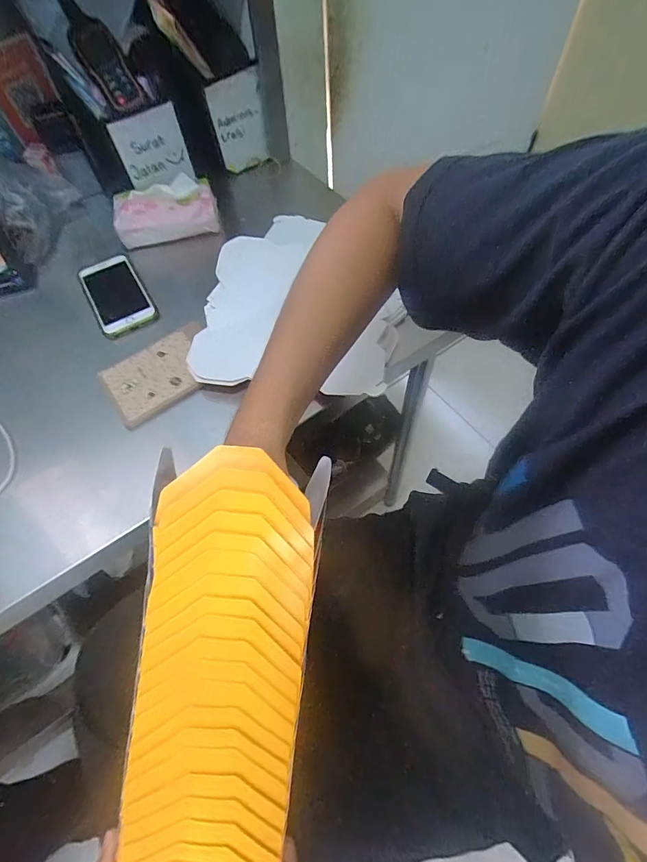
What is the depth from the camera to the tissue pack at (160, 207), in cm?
66.3
